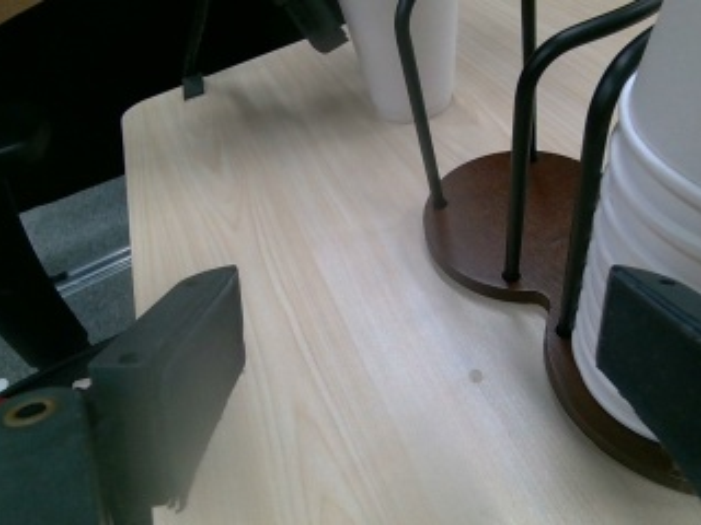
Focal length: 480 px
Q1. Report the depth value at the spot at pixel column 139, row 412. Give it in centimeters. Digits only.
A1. 6.5

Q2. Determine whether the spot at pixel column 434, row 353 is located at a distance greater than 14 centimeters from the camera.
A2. yep

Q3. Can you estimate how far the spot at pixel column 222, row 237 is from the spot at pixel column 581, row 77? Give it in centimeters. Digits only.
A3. 28.0

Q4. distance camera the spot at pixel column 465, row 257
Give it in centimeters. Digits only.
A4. 24.0

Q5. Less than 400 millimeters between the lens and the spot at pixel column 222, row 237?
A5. yep

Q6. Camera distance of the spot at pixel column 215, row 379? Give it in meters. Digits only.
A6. 0.086

